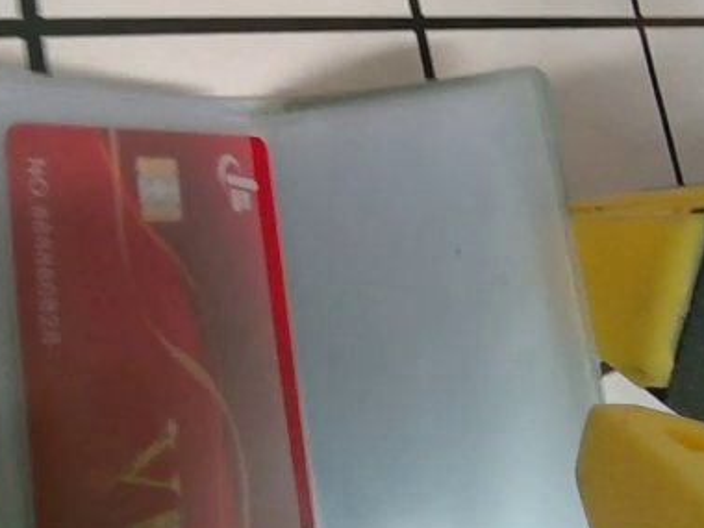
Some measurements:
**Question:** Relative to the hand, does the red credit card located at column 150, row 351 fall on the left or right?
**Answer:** Left

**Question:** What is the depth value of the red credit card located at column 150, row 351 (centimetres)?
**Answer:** 11.7 centimetres

